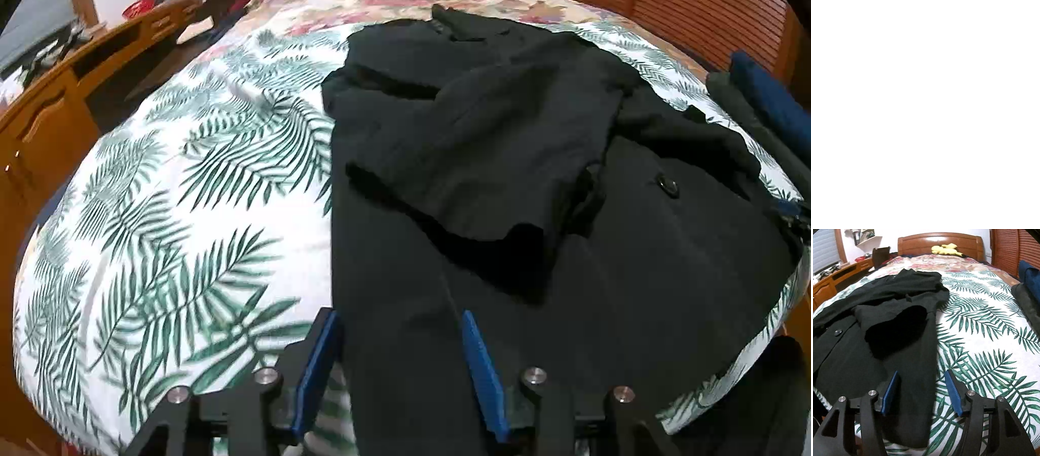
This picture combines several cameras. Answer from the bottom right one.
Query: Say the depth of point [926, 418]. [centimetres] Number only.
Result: 8.8
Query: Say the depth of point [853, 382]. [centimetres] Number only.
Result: 11.5
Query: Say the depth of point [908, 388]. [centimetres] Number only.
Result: 11.0
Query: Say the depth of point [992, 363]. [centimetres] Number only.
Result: 12.7
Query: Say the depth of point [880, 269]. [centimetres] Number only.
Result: 100.1
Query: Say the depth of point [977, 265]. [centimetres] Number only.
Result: 62.9
